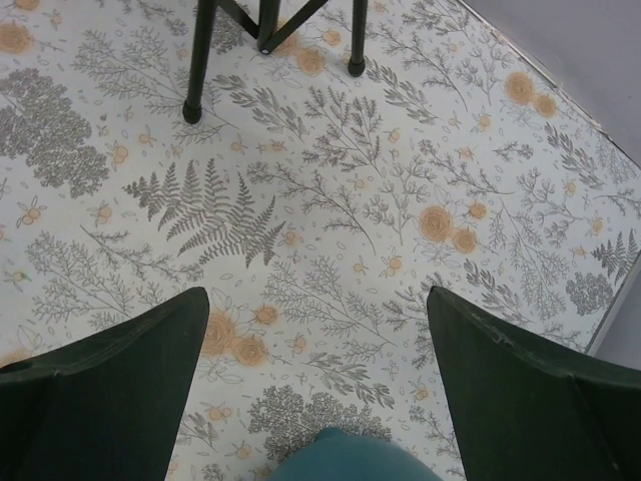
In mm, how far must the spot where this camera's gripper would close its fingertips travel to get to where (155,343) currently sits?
63

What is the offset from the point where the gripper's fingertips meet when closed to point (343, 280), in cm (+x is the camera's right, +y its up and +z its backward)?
(2.5, -1.8, -26.4)

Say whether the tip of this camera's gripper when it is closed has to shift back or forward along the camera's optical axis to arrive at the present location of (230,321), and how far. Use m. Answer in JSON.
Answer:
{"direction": "forward", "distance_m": 0.239}

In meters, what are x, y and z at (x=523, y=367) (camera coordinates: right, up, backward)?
(0.042, -0.025, -0.080)

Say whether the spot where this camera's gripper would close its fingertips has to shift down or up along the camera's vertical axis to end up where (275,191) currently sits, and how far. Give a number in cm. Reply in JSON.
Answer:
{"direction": "up", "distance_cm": 7.4}

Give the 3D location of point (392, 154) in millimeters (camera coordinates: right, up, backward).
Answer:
(78, 99, -433)

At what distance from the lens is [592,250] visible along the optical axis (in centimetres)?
47.9

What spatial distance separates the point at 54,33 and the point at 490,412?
471 millimetres

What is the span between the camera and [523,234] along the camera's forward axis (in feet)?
1.511

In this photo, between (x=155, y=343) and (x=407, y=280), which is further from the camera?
(x=407, y=280)

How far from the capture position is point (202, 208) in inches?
15.32

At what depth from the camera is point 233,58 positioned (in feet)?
1.326

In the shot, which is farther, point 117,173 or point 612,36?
point 612,36

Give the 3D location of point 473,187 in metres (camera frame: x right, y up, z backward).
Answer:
(0.175, 0.065, -0.451)

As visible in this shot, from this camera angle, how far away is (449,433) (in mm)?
426

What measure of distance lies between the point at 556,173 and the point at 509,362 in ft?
1.553

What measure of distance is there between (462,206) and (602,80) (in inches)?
9.03

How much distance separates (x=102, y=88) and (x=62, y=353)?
374 mm

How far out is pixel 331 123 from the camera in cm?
42.1

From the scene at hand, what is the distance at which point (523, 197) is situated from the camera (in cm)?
46.3

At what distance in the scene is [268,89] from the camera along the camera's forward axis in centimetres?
41.0

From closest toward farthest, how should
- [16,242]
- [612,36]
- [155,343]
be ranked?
[155,343]
[16,242]
[612,36]

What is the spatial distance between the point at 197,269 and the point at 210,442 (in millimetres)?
168

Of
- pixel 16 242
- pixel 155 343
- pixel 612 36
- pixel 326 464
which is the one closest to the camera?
pixel 155 343

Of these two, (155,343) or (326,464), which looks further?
(326,464)

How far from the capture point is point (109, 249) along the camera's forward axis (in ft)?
1.214

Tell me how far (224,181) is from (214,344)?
161mm
